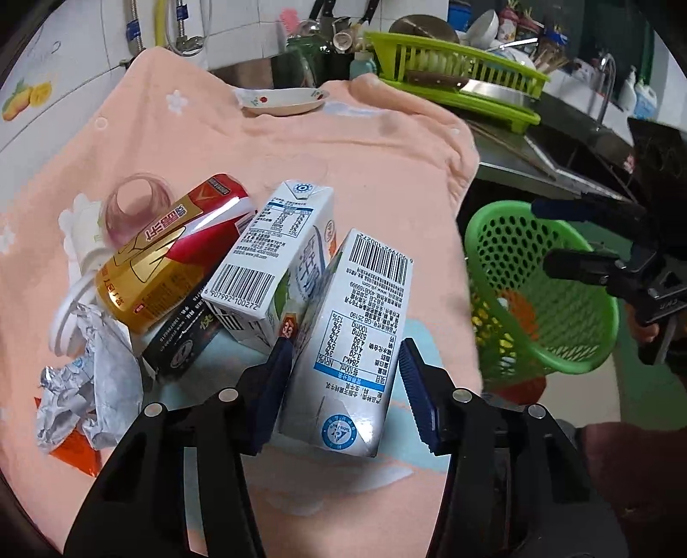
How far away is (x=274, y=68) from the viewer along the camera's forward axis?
0.485m

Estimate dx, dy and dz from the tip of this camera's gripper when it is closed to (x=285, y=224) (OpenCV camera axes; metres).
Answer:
(-0.035, -0.066, 0.021)

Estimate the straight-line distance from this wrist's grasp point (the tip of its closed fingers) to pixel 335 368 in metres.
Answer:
0.026

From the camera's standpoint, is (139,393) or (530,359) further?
(530,359)

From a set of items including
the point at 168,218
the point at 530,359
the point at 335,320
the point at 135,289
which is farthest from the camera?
the point at 530,359

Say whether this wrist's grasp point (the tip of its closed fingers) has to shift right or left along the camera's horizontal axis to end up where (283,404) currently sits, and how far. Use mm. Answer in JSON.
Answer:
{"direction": "left", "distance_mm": 25}

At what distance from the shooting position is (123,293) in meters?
0.135

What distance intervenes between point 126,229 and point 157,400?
198 mm

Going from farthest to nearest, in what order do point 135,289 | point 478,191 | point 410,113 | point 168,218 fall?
point 410,113, point 478,191, point 168,218, point 135,289

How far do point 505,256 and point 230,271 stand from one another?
44.3 cm

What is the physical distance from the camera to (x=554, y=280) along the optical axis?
365 mm

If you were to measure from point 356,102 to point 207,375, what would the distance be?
57.3 centimetres

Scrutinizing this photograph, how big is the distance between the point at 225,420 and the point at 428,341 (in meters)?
0.149

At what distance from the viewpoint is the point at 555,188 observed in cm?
34.4

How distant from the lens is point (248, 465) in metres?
0.125

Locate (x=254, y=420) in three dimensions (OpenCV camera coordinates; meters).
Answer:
(-0.028, 0.043, 0.069)

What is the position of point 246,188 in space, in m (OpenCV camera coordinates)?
(-0.117, -0.106, 0.284)

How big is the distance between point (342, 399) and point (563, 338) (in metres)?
0.458

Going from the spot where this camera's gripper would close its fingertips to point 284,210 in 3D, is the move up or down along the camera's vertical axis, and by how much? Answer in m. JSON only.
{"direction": "up", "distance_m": 0.077}

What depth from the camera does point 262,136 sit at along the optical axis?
0.363m

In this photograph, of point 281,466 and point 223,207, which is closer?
point 281,466

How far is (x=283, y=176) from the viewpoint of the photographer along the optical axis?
29.6 cm

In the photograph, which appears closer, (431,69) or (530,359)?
(530,359)

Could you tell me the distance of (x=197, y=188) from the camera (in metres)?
0.182

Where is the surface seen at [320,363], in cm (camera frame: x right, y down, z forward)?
(-1.0, 3.5, 10.4)

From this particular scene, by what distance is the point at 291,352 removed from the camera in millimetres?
114

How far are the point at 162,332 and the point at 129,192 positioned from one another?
309 mm
